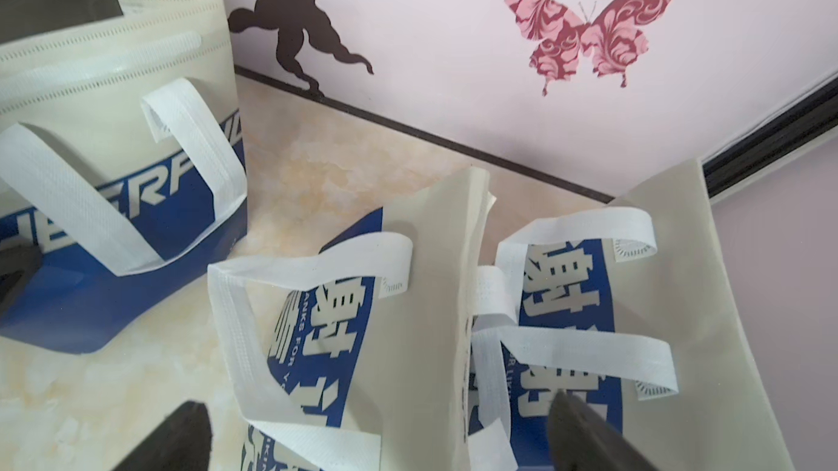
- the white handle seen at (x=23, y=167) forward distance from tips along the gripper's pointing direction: 119 millimeters
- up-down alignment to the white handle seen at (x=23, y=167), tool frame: Up: 8 millimeters
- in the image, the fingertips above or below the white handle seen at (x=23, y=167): Below
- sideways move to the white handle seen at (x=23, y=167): Left: 176 millimeters
